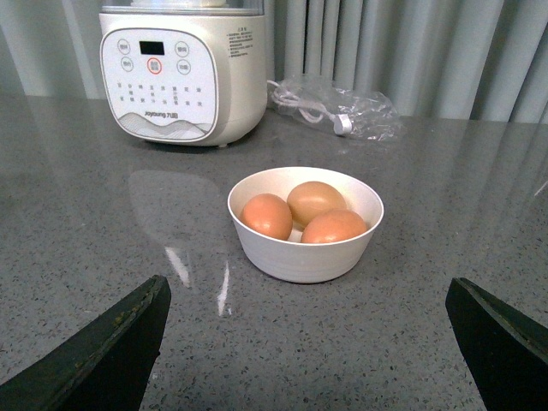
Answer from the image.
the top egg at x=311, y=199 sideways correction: right 2.1cm
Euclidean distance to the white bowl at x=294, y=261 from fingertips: 12.8cm
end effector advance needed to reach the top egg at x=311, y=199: 17.0cm
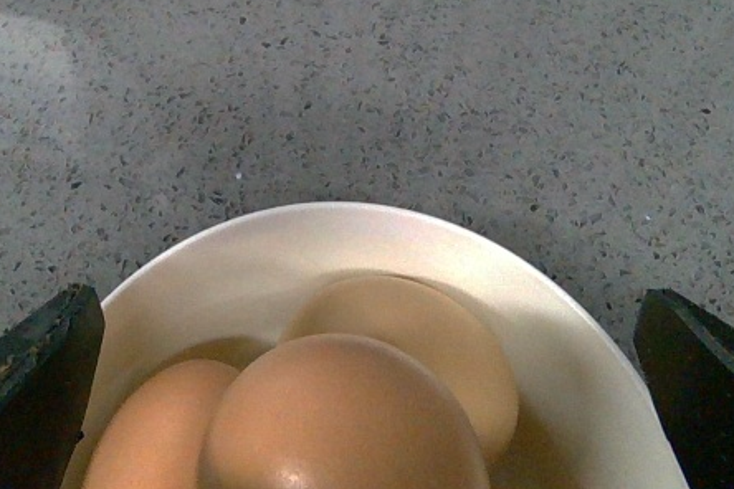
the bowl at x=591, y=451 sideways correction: right 4.6cm
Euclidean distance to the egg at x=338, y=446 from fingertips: 2.4cm
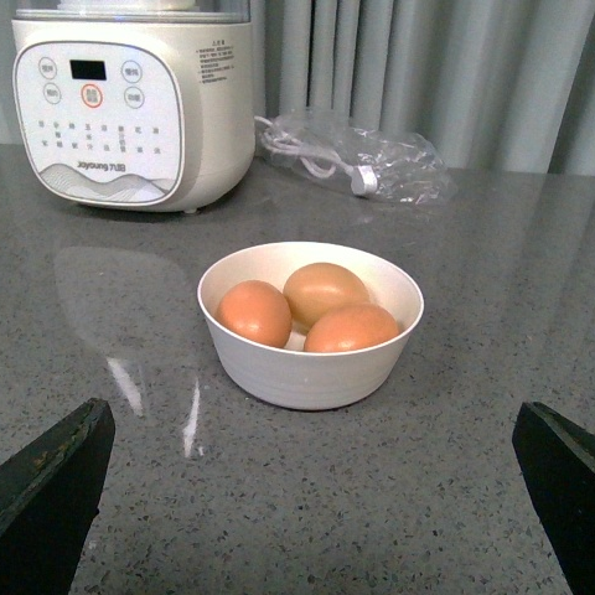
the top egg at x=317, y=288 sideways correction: right 2.1cm
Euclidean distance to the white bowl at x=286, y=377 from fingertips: 12.8cm
